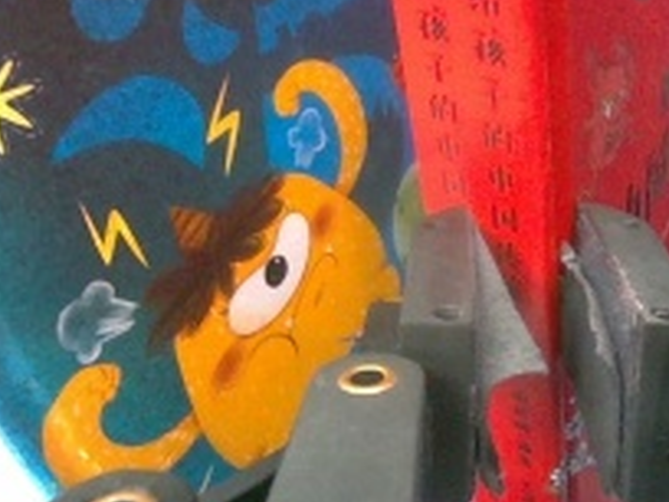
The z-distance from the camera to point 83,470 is 159 mm.
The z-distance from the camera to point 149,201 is 159 mm.
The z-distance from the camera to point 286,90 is 184 mm.
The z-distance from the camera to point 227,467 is 193 mm.
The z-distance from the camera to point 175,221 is 165 mm.
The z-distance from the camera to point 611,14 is 108 mm.
